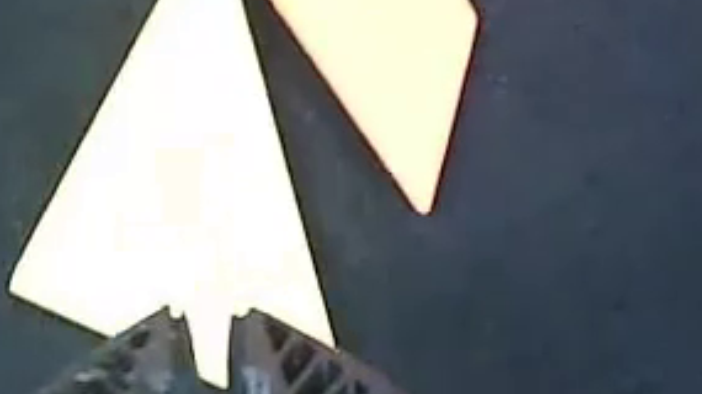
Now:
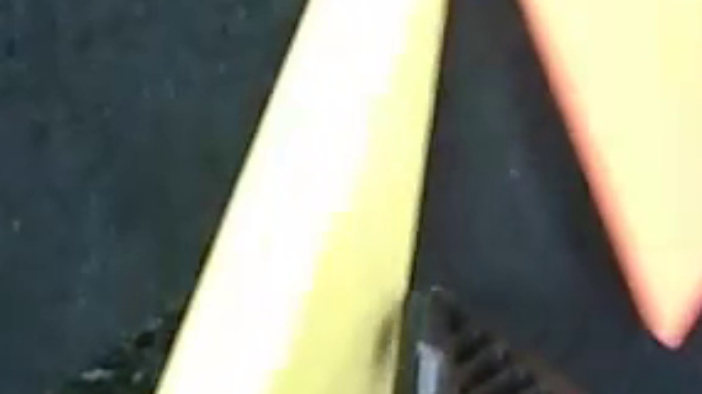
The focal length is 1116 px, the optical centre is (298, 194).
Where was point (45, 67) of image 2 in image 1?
out of view
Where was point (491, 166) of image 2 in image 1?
[288, 102]
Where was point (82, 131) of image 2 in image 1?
[19, 102]
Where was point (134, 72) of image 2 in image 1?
[49, 59]
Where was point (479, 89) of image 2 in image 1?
[272, 52]
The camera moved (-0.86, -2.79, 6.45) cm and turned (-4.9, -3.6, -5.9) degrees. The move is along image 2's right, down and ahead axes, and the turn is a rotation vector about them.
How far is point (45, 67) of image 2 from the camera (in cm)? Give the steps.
Same point in image 1: out of view, so can't triangulate
Depth ≈ 11.5 cm
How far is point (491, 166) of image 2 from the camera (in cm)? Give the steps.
Same point in image 1: (288, 102)
Lens distortion: small
With the camera's turn undone = (288, 102) rotated by (4.9, 3.6, 5.9) degrees = (373, 8)
Parallax in y = 8 − 166 = -158 px
Pixels from centre = 8 − 194 = -186 px
Depth = (focal length × move down − pixels from centre × move ahead) / parallax = (1116 × (-2.79) − (-186) × 6.45) / (-158) = (-3113.64 − (-1199.7)) / (-158) = -1913.94 / (-158) = 12.1 cm
